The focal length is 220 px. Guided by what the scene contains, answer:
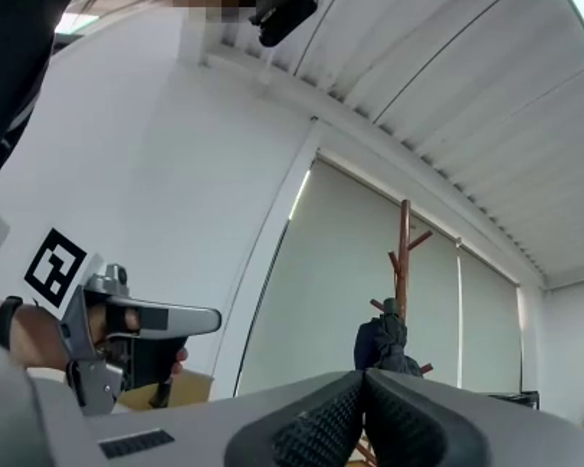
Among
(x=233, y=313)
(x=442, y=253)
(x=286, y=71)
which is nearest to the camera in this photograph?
(x=233, y=313)

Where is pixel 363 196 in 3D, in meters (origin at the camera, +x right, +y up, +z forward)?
(0.556, 0.311, 1.681)

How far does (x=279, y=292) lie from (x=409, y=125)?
1608mm

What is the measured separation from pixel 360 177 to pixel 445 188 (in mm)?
869

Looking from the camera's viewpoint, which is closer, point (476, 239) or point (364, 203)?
point (364, 203)

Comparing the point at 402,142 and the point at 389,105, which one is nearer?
the point at 389,105

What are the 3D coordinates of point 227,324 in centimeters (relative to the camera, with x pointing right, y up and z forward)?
(-30.2, -39.5, 95.7)

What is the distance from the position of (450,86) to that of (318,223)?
1.379 metres

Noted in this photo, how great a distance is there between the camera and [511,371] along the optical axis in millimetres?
1511

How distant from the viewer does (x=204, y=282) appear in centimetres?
100.1

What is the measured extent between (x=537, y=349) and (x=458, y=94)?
12.292 feet

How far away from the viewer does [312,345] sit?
1150mm

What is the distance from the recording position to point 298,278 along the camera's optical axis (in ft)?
4.210

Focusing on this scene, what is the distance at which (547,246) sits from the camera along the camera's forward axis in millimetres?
1658

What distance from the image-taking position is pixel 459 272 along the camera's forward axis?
1772mm

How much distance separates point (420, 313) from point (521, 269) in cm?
224.3

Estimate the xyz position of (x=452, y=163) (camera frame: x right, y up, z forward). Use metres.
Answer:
(1.402, 0.702, 1.596)

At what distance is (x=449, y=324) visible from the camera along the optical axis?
1500mm

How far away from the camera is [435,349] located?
135.8 cm

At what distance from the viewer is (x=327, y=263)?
4.493 feet

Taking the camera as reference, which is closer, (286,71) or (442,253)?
(286,71)

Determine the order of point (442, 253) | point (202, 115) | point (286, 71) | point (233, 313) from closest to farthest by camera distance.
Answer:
point (233, 313) < point (202, 115) < point (286, 71) < point (442, 253)

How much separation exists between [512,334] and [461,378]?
1.512 meters
